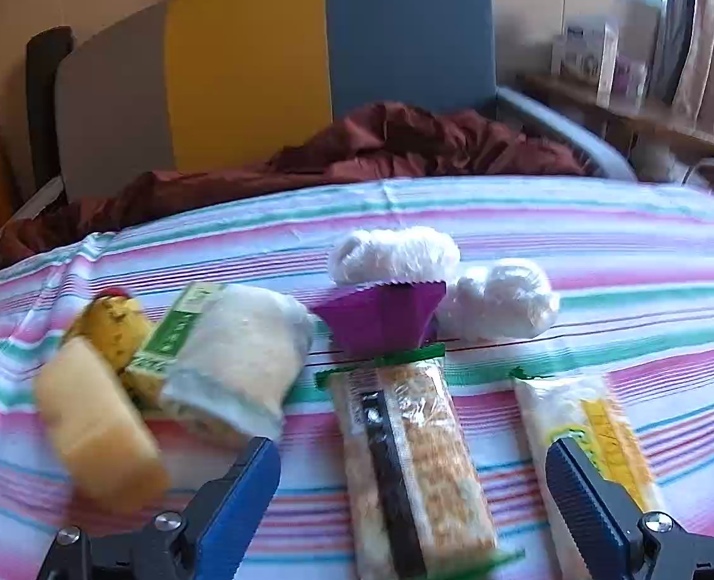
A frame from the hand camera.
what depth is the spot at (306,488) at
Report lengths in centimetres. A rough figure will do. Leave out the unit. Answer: 14
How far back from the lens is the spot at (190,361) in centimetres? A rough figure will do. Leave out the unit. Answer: 15
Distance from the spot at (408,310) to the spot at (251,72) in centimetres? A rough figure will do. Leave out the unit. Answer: 79
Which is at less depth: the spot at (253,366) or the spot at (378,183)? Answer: spot at (253,366)
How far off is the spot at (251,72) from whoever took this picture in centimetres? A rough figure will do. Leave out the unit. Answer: 73
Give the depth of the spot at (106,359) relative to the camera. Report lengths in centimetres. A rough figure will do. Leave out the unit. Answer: 16
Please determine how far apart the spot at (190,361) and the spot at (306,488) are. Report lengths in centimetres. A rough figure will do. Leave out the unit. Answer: 7
